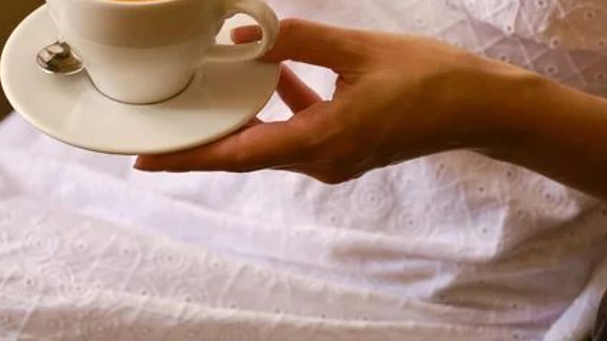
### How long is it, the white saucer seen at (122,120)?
13.1 cm

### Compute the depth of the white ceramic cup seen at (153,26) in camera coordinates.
62.9 cm

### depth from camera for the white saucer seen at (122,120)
66.6 cm

